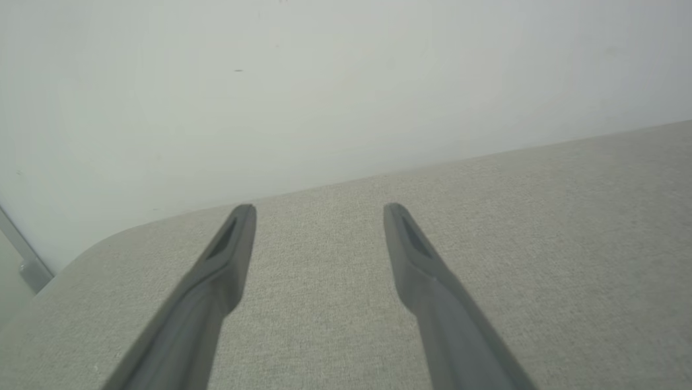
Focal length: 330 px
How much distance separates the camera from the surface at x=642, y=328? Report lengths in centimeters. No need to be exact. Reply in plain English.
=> Close to 19 cm.
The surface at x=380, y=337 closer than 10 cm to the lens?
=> no
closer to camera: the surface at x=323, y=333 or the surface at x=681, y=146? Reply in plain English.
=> The nearer one is the surface at x=323, y=333.
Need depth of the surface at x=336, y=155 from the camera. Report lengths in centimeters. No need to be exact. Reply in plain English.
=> Approximately 63 cm.
